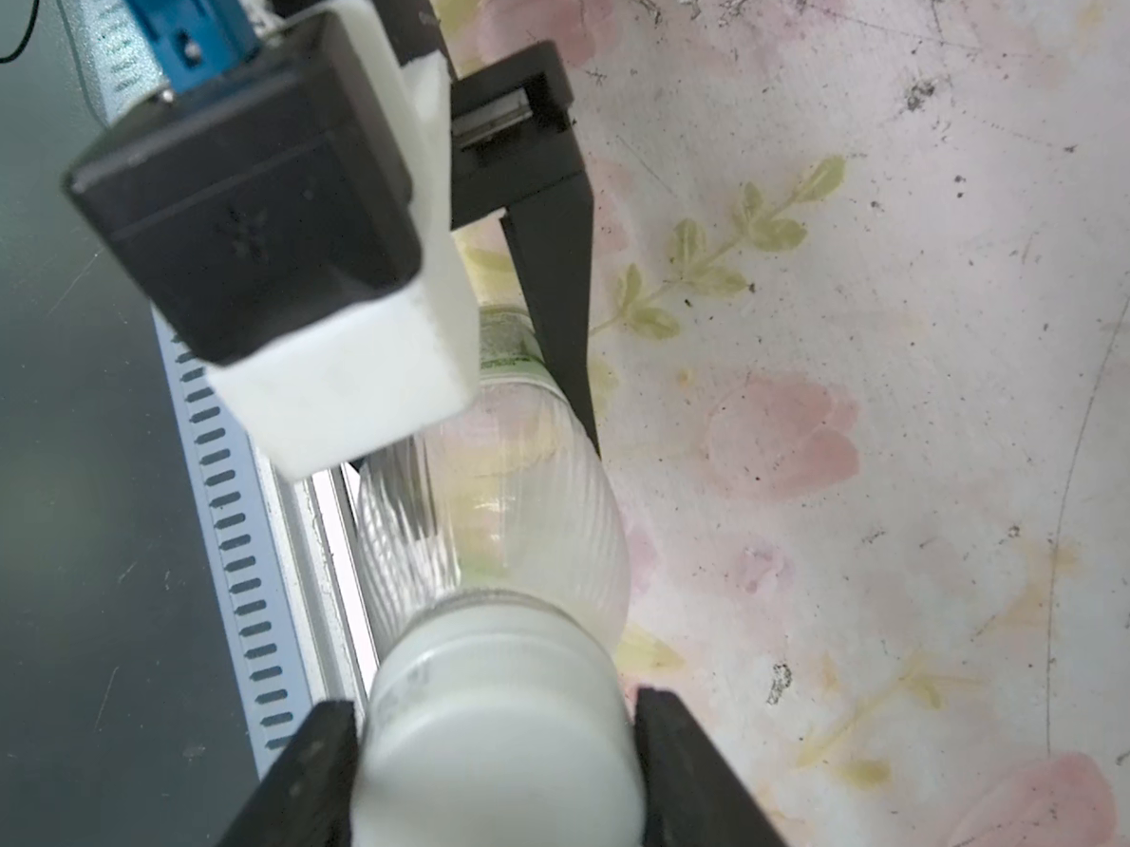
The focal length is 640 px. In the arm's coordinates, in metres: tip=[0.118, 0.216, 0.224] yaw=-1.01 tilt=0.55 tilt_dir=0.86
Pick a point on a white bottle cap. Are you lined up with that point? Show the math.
White bottle cap: pixel (496, 796)
Where the gripper would land: (568, 505)
Offset right in the picture: about 0.003 m
Offset up in the picture: about -0.001 m
Picture right, in the arm's axes = (cos(yaw), sin(yaw)) = (cos(-1.01), sin(-1.01)) = (0.532, -0.847)
Picture up, in the arm's axes = (-sin(yaw), cos(yaw)) = (0.847, 0.532)
Move = offset right * picture right + offset up * picture up = 0.003 * (0.532, -0.847) + (-0.001) * (0.847, 0.532) = (0.001, -0.003) m
New position = tip + move = (0.118, 0.216) + (0.001, -0.003) = (0.119, 0.213) m
Length of the move = sqrt(0.001^2 + (-0.003)^2) = 0.003 m
Lined up (within 0.02 m)? 0.003 < 0.02, so yes
